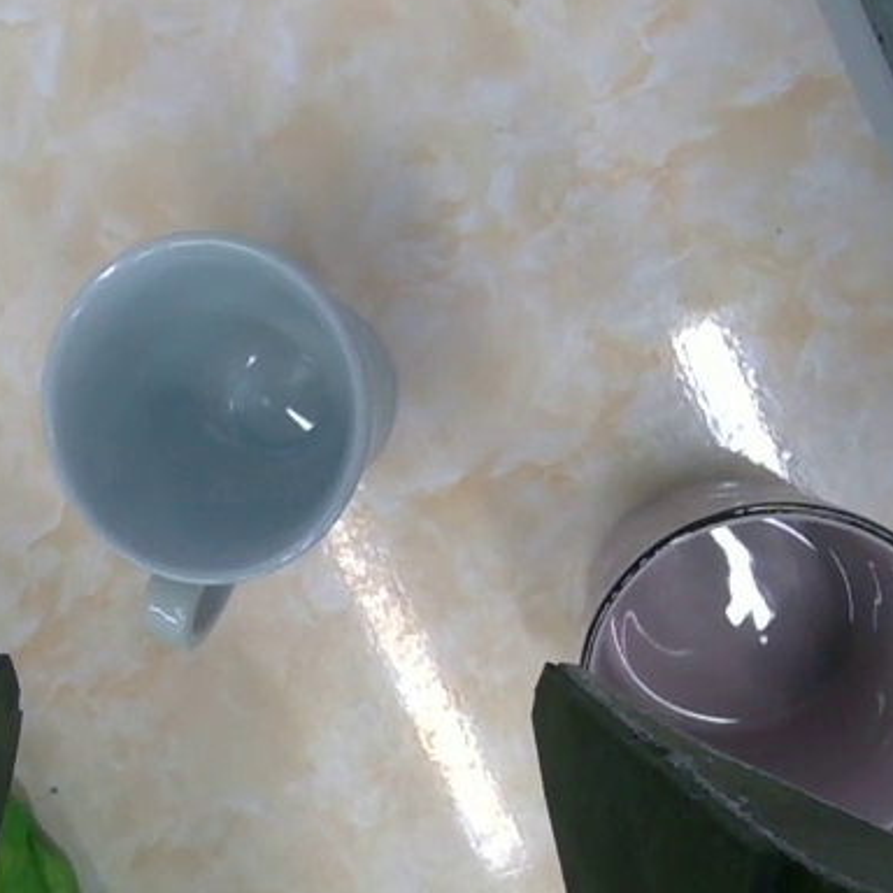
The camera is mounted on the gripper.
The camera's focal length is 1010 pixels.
the light blue mug at x=217, y=412 grip opening (m) = 0.085
the light blue mug at x=217, y=412–the purple mug at x=787, y=656 distance (m) = 0.194
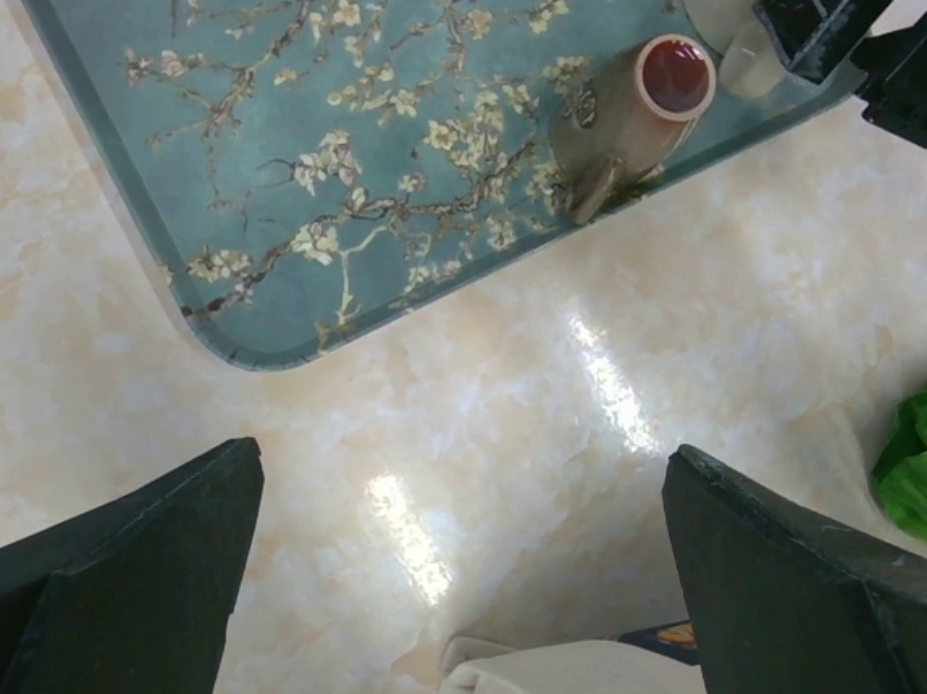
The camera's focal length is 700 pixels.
the brown cup grip opening (m) = 0.056
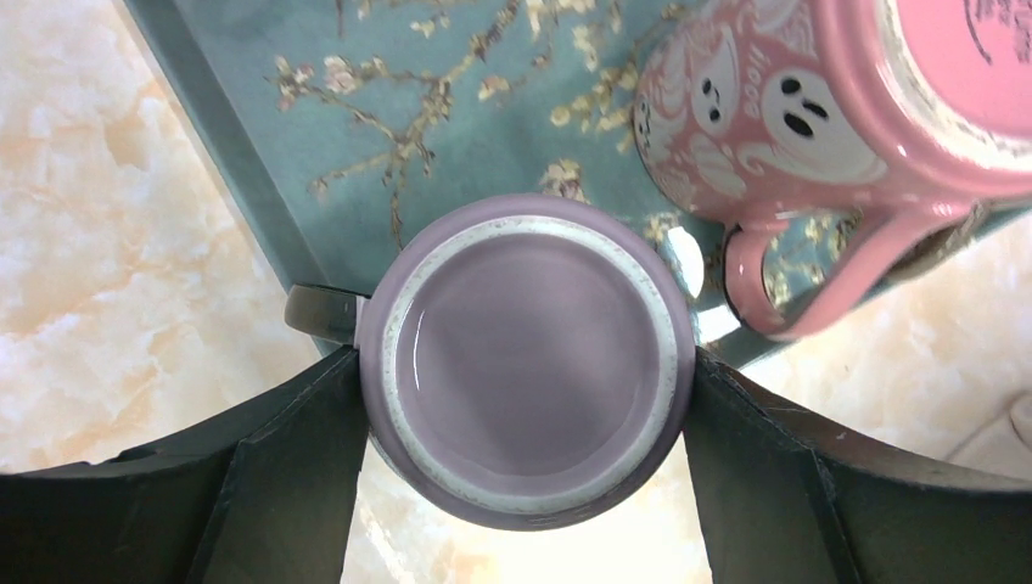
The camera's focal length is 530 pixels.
the purple mug at x=526, y=358 grip opening (m) = 0.077
